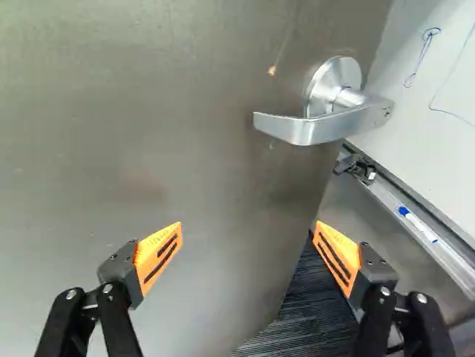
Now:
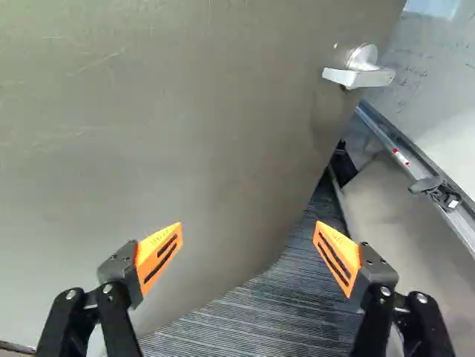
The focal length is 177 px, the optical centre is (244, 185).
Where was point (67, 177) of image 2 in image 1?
out of view
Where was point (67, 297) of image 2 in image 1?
on the gripper
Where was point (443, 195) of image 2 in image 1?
[362, 170]
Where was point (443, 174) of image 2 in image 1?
[359, 151]
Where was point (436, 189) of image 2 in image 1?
[355, 166]
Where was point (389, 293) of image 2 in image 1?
on the gripper
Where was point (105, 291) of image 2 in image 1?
on the gripper
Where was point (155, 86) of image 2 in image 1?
out of view
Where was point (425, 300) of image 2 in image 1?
on the gripper
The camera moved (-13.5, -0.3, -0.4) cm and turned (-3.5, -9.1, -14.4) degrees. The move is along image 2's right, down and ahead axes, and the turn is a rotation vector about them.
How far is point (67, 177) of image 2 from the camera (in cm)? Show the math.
In image 1: out of view, so can't triangulate
Depth by eye: about 24.4 cm
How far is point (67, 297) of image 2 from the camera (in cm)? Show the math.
In image 1: it moves with the camera, so can't triangulate
Depth by eye: about 9.6 cm
